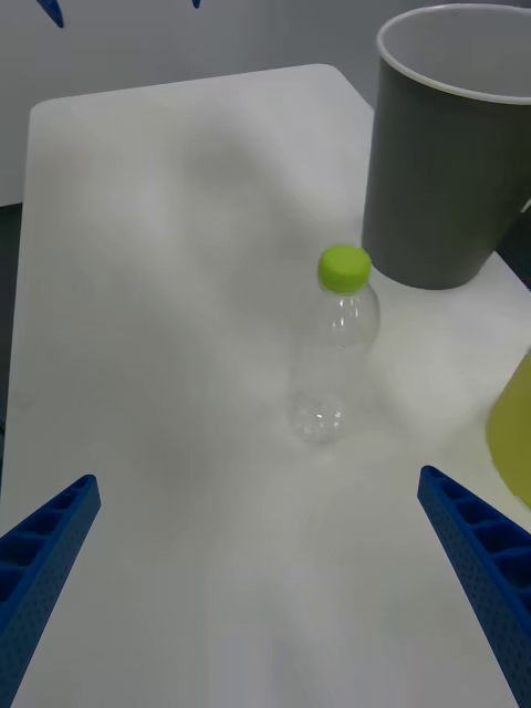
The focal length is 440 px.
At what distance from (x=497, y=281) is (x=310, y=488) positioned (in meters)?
0.35

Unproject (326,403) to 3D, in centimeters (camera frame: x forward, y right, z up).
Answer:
(35.7, 5.4, -3.7)

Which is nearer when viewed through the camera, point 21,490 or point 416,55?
point 21,490

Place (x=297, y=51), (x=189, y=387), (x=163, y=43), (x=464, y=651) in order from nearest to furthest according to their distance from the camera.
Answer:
(x=464, y=651)
(x=189, y=387)
(x=163, y=43)
(x=297, y=51)

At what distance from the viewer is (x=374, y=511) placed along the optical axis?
37.3 cm

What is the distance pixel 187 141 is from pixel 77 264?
0.32 m

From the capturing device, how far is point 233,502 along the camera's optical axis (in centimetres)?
37.7

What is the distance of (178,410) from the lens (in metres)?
0.43

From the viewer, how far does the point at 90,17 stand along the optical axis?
1392 millimetres

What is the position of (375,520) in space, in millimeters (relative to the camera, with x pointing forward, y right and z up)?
(369, 97, -139)

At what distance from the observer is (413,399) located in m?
0.44

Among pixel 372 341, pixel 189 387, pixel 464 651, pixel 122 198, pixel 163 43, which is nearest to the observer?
pixel 372 341

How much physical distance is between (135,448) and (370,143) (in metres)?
0.61

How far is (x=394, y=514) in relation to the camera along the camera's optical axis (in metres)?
0.37

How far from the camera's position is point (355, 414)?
1.404 ft

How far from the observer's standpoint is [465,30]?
450 mm

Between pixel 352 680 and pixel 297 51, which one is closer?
pixel 352 680

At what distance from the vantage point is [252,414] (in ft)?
1.40

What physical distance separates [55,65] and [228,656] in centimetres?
180.4

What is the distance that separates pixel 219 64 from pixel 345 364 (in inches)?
67.72

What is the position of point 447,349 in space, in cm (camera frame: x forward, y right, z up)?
(47.2, 20.3, 0.9)

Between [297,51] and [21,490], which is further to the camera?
[297,51]

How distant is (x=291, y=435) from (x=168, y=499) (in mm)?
125
